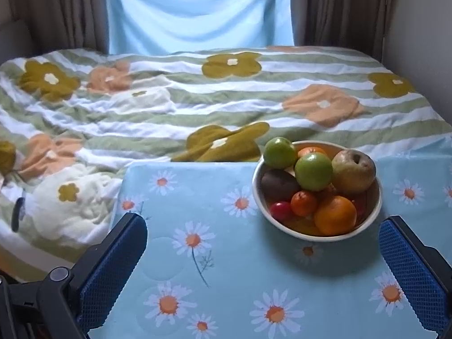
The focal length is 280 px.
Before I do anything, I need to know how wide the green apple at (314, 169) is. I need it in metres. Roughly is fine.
Probably around 0.05 m.
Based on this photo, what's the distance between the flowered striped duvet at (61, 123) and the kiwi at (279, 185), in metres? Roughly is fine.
It comes to 0.92 m.
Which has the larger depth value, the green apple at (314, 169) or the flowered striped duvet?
The flowered striped duvet is further.
